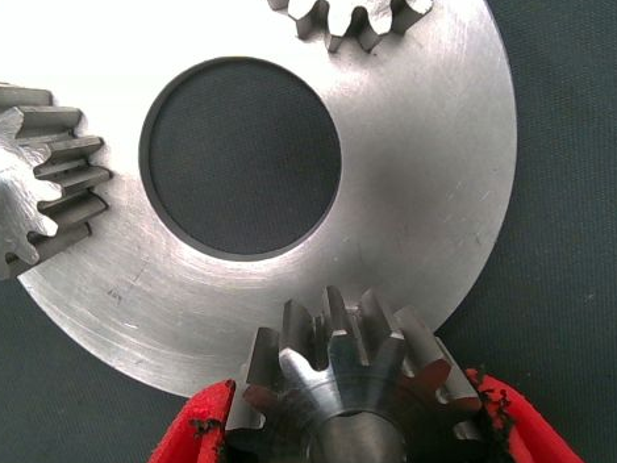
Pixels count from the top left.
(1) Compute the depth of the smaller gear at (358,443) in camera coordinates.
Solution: Somewhere near 7.8 cm.
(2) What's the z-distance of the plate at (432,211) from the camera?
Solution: Somewhere near 13.3 cm.
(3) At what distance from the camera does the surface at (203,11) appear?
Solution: That's 12.3 cm.
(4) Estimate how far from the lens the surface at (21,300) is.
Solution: Roughly 14.4 cm from the viewpoint.
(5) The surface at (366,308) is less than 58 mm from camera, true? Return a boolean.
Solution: False
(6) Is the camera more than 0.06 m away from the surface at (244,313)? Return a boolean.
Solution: True
